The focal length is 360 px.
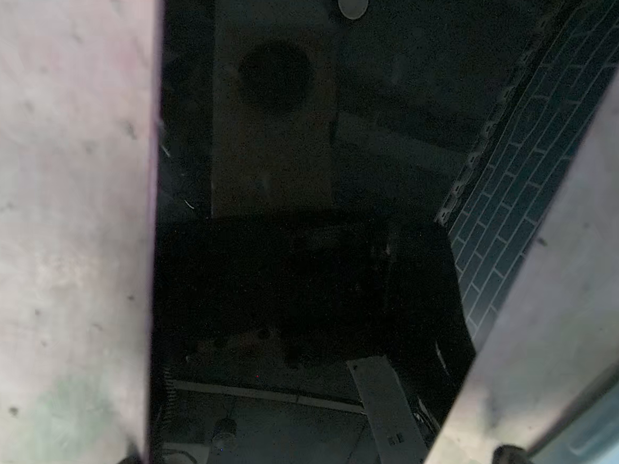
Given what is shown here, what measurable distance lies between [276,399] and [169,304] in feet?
0.115

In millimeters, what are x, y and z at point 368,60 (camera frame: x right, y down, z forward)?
(10, -28, 66)

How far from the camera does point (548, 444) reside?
0.105 m

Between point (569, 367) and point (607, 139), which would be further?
point (569, 367)

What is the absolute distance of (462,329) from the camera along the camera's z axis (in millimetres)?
86

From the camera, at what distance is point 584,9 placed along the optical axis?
0.066 m

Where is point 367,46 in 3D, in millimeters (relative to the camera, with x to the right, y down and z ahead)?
(10, -30, 65)

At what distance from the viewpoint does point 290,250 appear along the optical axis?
76mm

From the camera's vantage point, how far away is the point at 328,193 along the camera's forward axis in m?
0.073

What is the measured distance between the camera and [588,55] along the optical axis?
6.9 centimetres

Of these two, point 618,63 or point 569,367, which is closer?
point 618,63

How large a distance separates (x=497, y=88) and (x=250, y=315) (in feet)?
0.215

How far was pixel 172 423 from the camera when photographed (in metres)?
0.087

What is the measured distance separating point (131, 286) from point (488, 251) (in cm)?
7.8

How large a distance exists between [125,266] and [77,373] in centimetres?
2.9

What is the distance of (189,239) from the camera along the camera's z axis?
7.2 centimetres
